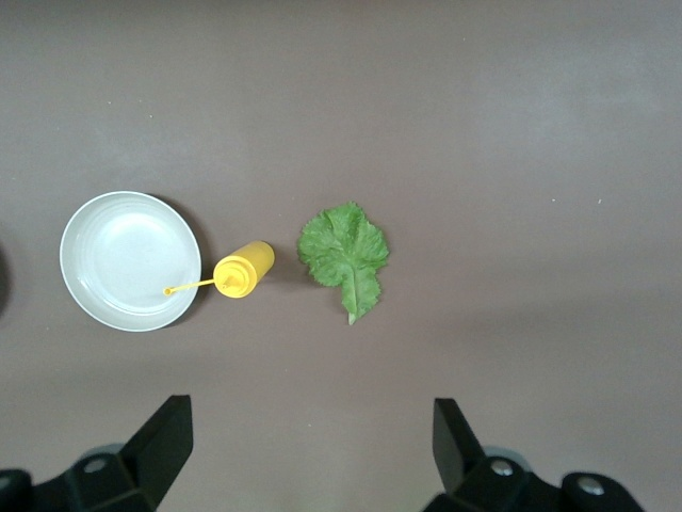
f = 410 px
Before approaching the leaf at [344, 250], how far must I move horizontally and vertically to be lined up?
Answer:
The lateral and vertical move bringing the gripper in line with the leaf at [344, 250] is 16mm right and 23mm up.
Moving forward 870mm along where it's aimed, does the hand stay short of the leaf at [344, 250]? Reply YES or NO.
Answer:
NO
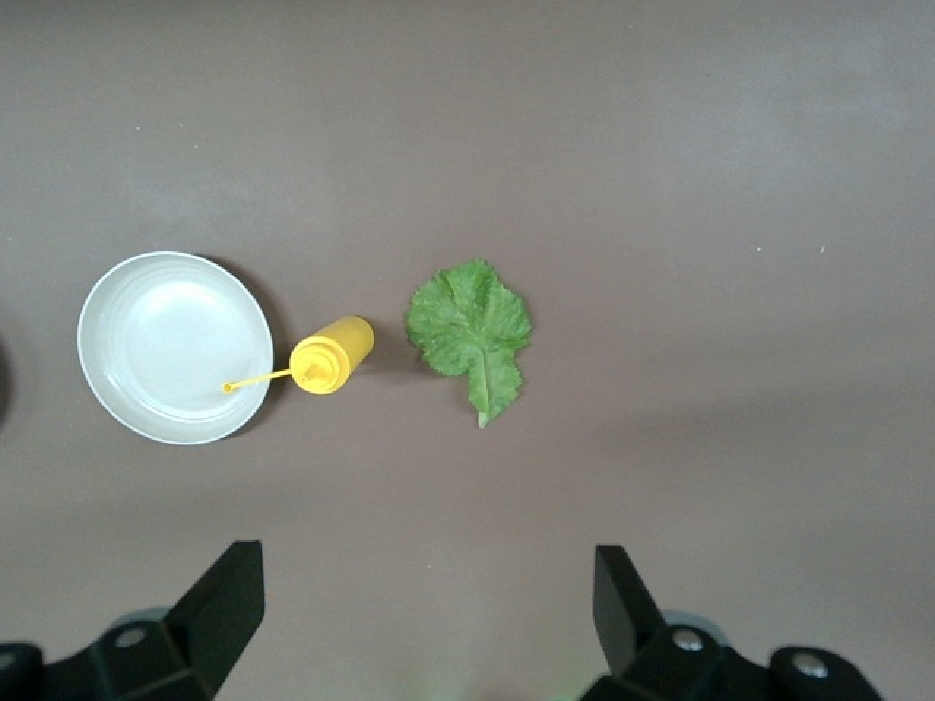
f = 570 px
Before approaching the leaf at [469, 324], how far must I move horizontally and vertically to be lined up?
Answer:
The lateral and vertical move bringing the gripper in line with the leaf at [469, 324] is 13mm right and 41mm up.
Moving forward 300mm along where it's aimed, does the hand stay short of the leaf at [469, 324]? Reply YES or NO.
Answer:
YES
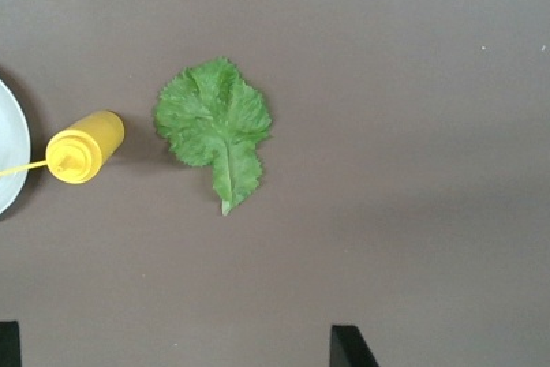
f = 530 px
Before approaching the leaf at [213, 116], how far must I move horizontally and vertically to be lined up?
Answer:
The lateral and vertical move bringing the gripper in line with the leaf at [213, 116] is 13mm right and 43mm up.
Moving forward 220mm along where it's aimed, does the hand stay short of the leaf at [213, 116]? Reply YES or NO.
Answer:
YES
